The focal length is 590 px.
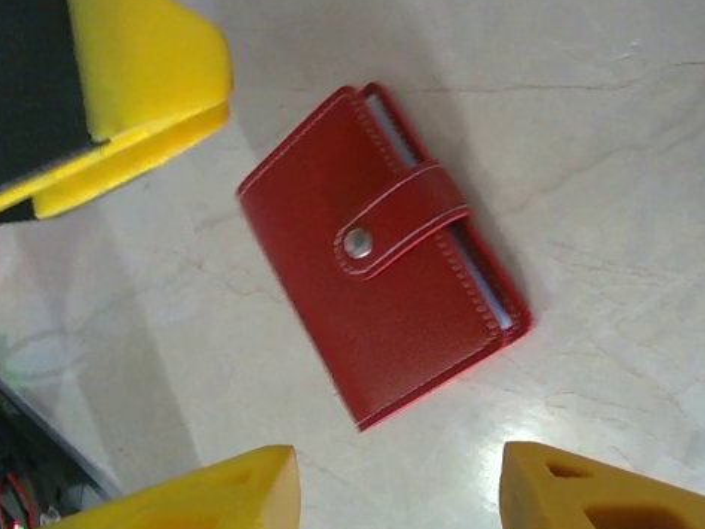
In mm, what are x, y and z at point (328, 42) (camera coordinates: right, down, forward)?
(-9, -86, 226)

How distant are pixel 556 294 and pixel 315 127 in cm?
10.1

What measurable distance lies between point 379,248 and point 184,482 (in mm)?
120

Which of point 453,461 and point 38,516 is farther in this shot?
point 38,516

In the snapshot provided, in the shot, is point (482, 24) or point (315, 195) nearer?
point (482, 24)

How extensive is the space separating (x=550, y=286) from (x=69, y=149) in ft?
0.457

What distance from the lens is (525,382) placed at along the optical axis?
0.626 feet

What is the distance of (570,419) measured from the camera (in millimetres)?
183

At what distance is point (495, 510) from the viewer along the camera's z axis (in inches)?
7.95

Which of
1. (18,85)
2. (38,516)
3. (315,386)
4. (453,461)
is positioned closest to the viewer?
(18,85)

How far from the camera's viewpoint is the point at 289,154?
0.217 m

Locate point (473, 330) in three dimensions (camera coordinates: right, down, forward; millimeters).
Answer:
(38, 20, 181)

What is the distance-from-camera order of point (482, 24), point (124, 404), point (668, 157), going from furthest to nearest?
point (124, 404) > point (482, 24) > point (668, 157)

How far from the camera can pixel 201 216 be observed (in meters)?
0.281

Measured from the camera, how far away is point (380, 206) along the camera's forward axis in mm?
190

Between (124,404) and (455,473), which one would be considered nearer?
(455,473)

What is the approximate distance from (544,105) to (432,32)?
0.160ft

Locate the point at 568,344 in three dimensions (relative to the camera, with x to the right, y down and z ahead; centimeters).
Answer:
(6.8, 2.5, 18.1)

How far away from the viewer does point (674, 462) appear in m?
0.165

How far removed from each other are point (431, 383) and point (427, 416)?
0.030m

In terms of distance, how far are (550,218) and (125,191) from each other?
0.228 metres

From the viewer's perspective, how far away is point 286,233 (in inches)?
8.66

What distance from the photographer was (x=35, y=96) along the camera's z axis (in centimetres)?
10.2
